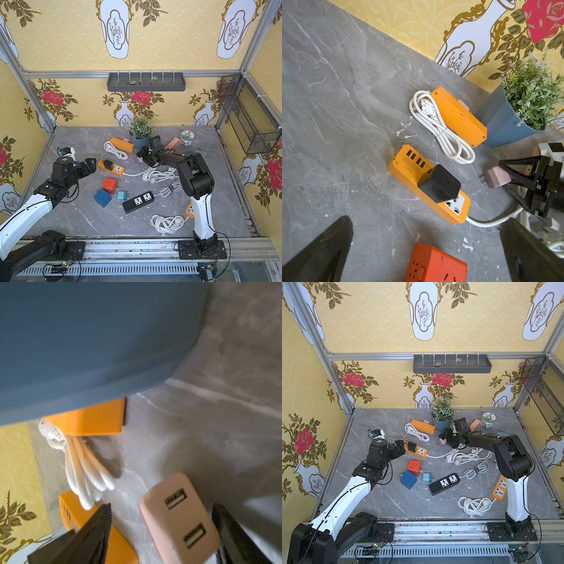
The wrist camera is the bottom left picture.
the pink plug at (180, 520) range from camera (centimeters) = 8.2
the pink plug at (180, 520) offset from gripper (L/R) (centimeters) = 1.1 right
